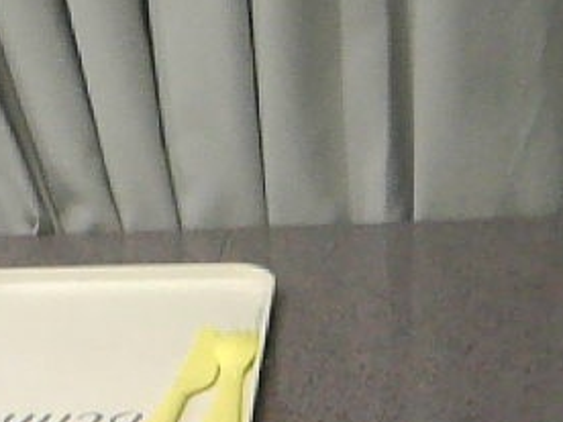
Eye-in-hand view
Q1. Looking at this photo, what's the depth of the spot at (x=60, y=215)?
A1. ~822 mm

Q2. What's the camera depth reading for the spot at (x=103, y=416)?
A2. ~530 mm

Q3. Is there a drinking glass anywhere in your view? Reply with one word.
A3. No

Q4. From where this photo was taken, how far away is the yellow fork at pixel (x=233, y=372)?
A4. ~560 mm

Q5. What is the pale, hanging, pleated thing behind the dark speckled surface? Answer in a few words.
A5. A grey curtain

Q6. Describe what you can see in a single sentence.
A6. A cream-coloured tray with yellow plastic cutlery on it sits on a dark speckled surface in front of a grey pleated curtain.

